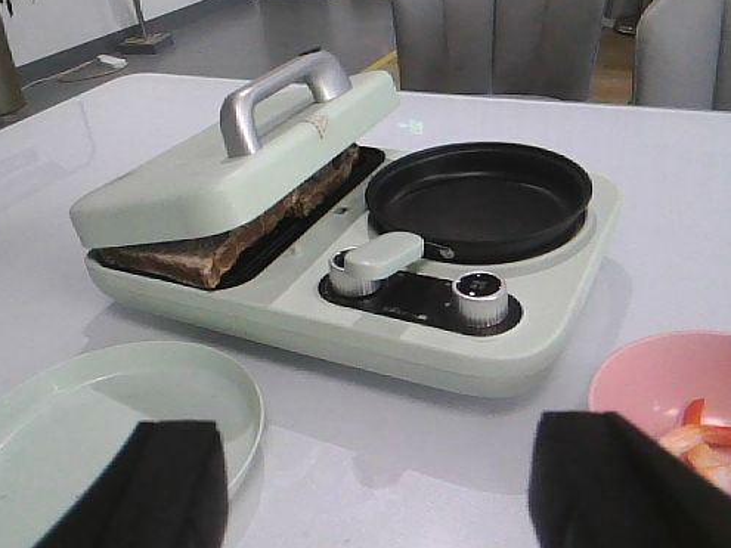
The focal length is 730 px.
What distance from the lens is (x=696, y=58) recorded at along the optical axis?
1.16 m

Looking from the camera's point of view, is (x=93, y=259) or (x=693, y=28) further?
(x=693, y=28)

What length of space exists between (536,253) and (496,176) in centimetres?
13.1

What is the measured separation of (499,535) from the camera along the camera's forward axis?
0.37 m

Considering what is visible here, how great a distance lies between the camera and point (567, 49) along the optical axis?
64.51 inches

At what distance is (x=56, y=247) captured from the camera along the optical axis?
682 millimetres

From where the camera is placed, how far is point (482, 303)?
16.30 inches

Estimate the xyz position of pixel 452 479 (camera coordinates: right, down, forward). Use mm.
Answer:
(48, 114, 405)

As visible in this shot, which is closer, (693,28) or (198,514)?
(198,514)

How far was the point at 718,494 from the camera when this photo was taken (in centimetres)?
9.1

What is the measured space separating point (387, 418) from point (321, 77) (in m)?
0.25

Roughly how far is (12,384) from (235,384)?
17.2 cm

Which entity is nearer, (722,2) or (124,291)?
(124,291)

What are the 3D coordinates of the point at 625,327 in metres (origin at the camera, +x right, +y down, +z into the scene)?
(0.179, 0.037, 0.503)

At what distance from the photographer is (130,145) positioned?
2.921 ft

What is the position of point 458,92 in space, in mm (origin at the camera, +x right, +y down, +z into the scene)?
(230, -448, 1797)

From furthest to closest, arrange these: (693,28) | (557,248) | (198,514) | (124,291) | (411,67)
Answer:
(411,67) → (693,28) → (124,291) → (557,248) → (198,514)

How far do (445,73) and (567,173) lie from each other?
128.9cm

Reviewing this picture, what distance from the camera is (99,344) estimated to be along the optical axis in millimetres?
546

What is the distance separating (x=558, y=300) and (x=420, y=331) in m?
0.09

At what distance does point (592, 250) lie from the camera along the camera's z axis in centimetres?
48.4

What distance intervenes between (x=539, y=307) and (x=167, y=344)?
24.8cm

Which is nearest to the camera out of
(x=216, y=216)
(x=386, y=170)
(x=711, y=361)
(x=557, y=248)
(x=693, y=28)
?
(x=711, y=361)
